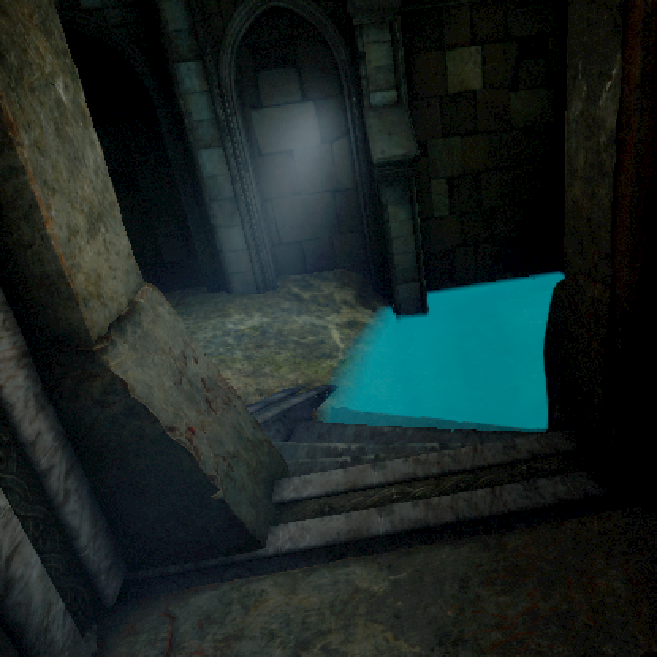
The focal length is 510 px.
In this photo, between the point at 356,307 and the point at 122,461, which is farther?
the point at 356,307

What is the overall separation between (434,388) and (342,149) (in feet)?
14.6

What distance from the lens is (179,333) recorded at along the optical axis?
2638 millimetres

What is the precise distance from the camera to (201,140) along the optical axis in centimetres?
809

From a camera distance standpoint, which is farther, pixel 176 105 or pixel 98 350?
pixel 176 105

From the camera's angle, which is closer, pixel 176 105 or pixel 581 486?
pixel 581 486

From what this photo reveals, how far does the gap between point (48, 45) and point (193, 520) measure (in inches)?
79.2

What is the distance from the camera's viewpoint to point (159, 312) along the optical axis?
2.55 metres

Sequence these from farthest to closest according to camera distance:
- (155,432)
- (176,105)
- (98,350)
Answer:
(176,105) → (155,432) → (98,350)

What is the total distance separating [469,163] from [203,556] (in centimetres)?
785

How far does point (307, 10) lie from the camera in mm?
7442

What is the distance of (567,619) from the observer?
6.00 feet

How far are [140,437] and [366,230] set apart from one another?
7.17 m

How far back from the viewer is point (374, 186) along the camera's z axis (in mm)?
8336

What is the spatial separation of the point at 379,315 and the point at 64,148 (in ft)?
23.6

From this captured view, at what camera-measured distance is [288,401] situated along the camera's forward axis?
6178 mm

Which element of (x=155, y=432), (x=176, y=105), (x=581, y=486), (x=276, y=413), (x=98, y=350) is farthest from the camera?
(x=176, y=105)

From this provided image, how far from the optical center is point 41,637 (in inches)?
74.0

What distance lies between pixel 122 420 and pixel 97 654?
906 mm

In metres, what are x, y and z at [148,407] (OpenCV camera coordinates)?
(-0.70, 0.31, 2.12)

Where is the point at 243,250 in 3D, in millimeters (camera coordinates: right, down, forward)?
(-1425, -1360, 8852)

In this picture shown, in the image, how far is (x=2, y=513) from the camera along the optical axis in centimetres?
178

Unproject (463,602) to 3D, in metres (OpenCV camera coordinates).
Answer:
(0.54, 1.07, 1.99)
